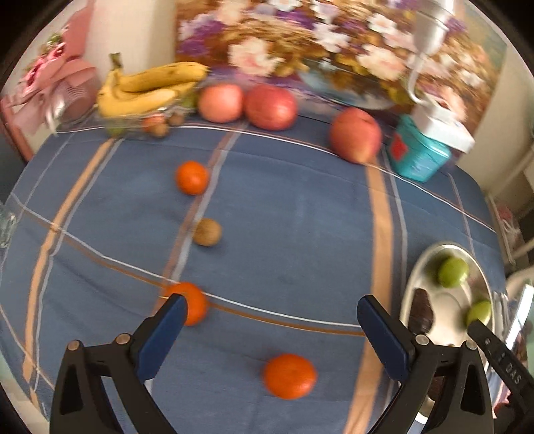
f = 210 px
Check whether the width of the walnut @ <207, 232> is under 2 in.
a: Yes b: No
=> a: Yes
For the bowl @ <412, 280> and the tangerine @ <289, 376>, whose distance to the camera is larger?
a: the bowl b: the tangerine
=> a: the bowl
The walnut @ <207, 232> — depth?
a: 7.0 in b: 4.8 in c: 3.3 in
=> a: 7.0 in
